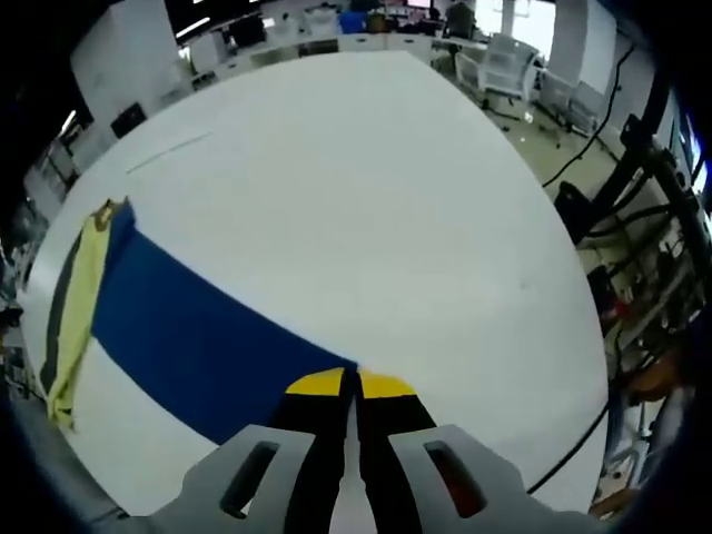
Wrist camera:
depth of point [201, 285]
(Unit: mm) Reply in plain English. Depth: 155 mm.
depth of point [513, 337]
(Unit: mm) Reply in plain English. Depth: 119 mm.
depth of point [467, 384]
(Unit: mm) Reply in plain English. Depth: 110 mm.
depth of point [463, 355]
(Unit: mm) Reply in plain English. Depth: 119 mm.
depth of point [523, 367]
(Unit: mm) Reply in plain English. Depth: 108 mm.
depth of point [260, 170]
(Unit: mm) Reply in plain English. Depth: 220 mm.
